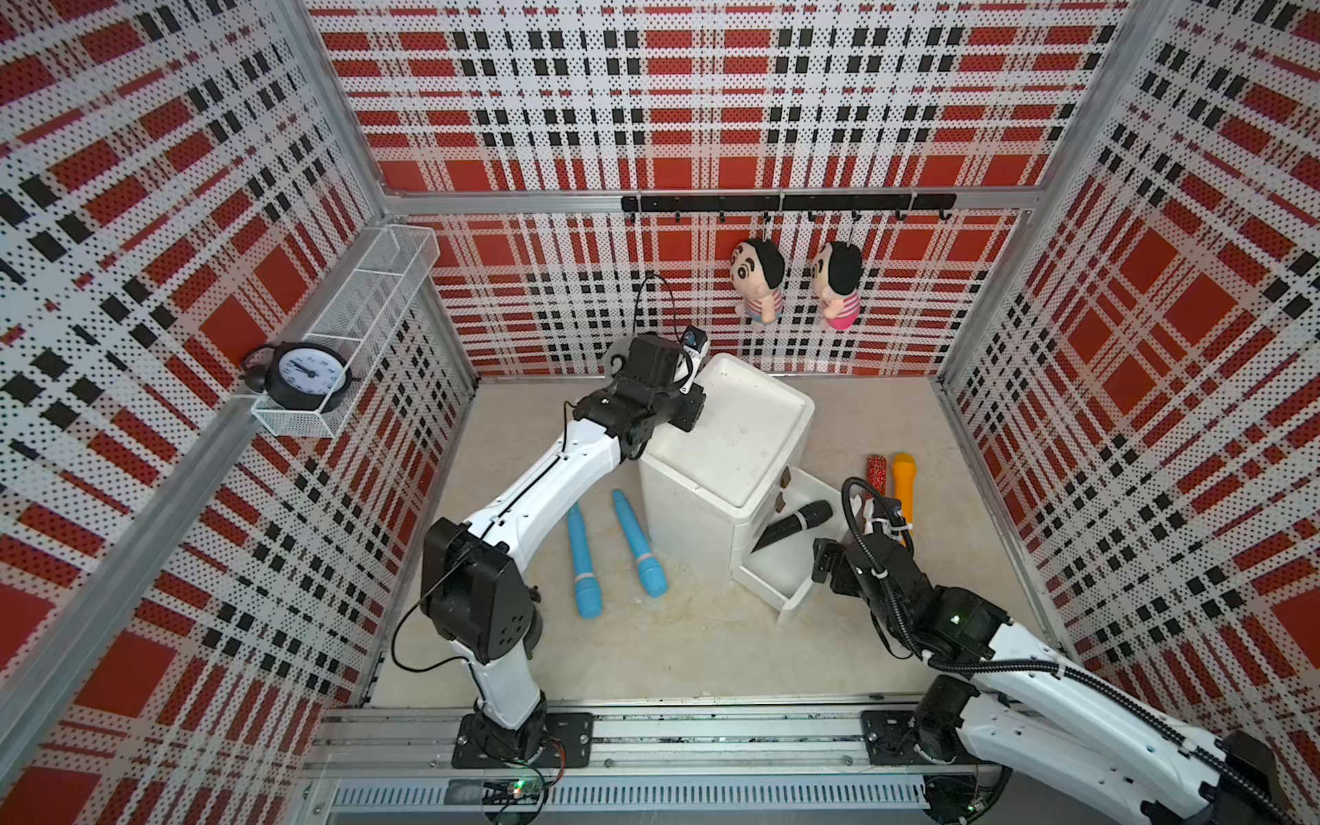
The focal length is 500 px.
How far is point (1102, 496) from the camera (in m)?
0.82
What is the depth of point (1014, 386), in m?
1.03
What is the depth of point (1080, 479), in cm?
86.4
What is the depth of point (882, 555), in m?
0.58
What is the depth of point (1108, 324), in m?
0.80
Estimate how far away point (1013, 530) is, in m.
1.03
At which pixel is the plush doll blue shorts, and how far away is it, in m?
(757, 269), 0.930 m
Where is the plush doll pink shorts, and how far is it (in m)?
(838, 267), 0.944 m
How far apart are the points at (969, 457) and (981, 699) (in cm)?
60.2
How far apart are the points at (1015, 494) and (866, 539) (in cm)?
60.4
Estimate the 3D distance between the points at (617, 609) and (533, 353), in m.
0.67
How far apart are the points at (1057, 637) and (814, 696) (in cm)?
46.3
